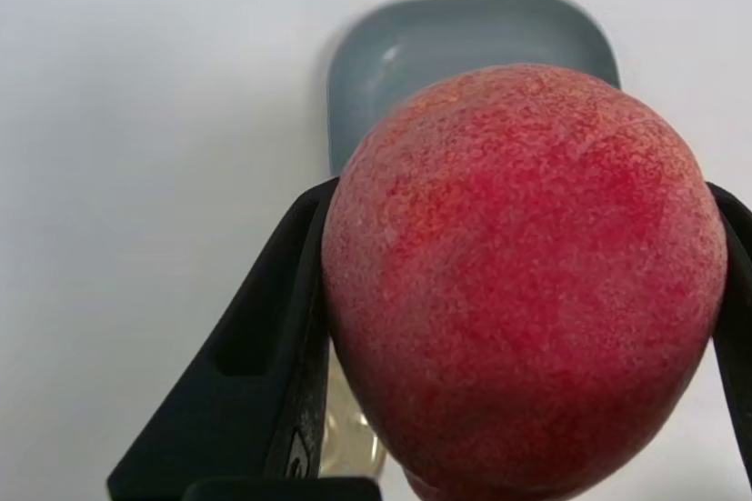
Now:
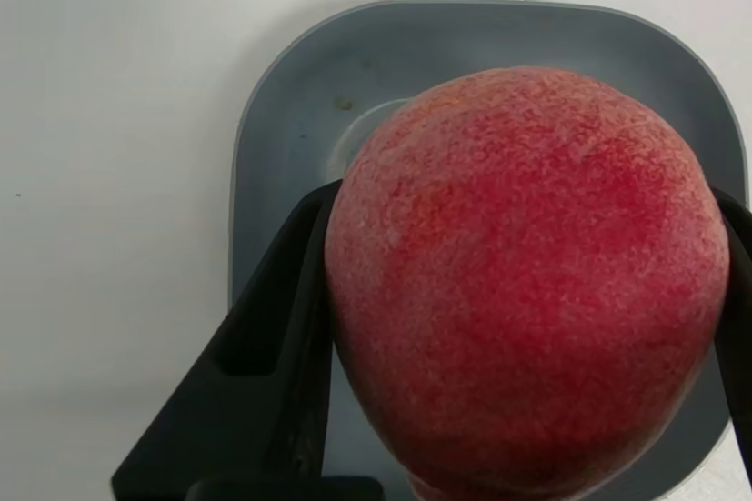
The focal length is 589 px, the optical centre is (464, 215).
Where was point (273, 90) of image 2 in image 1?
[345, 55]
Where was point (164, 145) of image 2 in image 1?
[283, 102]
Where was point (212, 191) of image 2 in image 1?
[312, 124]
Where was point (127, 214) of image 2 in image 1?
[265, 142]
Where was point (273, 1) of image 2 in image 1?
[339, 17]
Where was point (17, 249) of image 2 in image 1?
[204, 168]
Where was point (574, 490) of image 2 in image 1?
on the gripper
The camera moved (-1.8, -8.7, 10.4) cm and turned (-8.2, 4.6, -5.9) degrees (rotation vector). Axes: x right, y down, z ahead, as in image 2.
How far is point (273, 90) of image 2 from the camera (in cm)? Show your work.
In image 1: (345, 55)
Lens distortion: small
Corrected for the turn = (345, 55) rotated by (8.2, -4.6, 5.9) degrees = (310, -59)
Parallax in y = -59 - 90 = -149 px
Pixels from centre = -59 - 215 = -274 px
Depth = (focal length * move down - pixels from centre * move ahead) / parallax = (589 * (-8.7) - (-274) * 10.4) / (-149) = (-5124.3 - (-2849.6)) / (-149) = -2274.7 / (-149) = 15.3 cm
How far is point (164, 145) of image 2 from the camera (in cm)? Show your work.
In image 1: (283, 102)
Lens distortion: small
Corrected for the turn = (283, 102) rotated by (8.2, -4.6, 5.9) degrees = (239, -15)
Parallax in y = -15 - 145 = -160 px
Pixels from centre = -15 - 215 = -230 px
Depth = (focal length * move down - pixels from centre * move ahead) / parallax = (589 * (-8.7) - (-230) * 10.4) / (-160) = (-5124.3 - (-2392)) / (-160) = -2732.3 / (-160) = 17.1 cm
